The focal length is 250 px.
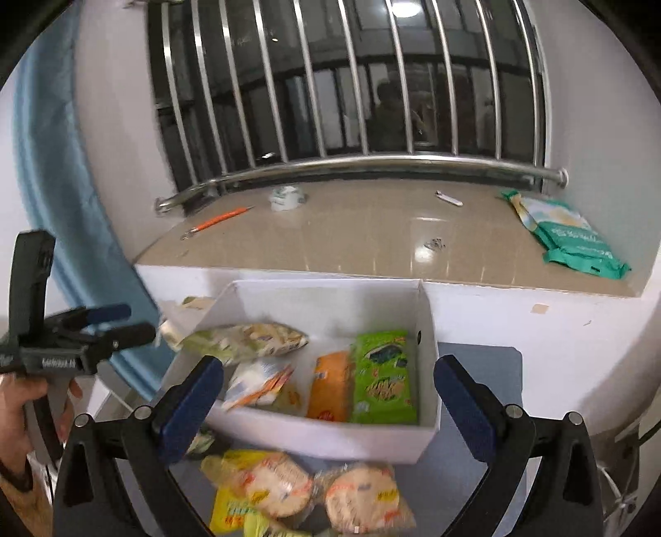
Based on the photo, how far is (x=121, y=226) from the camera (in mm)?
534

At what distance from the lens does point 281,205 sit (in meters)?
0.617

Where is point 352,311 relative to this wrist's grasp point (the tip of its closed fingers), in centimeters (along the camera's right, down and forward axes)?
(3.8, 0.2, 23.8)

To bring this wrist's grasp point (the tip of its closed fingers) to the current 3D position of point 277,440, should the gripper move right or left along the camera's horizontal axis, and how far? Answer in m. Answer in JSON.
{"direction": "left", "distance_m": 0.054}

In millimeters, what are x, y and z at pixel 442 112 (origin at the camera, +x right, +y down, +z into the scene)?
(321, -477, 527)

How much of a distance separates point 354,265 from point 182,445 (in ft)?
1.083

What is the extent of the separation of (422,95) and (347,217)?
436 mm

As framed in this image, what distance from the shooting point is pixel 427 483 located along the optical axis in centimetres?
20.6

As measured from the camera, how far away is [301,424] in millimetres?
188

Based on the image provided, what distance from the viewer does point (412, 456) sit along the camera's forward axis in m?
0.210

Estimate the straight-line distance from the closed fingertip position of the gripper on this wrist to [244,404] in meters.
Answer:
0.133

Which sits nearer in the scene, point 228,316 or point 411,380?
point 411,380

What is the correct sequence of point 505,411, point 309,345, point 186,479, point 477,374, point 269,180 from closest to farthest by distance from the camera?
1. point 505,411
2. point 186,479
3. point 477,374
4. point 309,345
5. point 269,180

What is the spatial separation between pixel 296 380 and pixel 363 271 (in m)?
0.187

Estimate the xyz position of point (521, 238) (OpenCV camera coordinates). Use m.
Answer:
(0.373, -0.088, 0.372)

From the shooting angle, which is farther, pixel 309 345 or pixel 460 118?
pixel 460 118

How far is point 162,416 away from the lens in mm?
62

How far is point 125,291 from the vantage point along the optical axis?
1.684 ft

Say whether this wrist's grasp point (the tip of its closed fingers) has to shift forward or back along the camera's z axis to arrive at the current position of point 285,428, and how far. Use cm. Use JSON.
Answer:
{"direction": "forward", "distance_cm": 7.4}

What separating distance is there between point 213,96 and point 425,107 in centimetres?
71.5

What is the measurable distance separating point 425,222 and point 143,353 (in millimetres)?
789

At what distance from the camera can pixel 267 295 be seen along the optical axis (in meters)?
0.387

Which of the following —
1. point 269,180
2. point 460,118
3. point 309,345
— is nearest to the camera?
point 309,345

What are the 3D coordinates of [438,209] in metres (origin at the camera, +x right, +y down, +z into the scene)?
(0.252, -0.168, 0.509)

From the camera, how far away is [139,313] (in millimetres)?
558

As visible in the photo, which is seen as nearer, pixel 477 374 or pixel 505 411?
pixel 505 411

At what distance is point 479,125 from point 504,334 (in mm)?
571
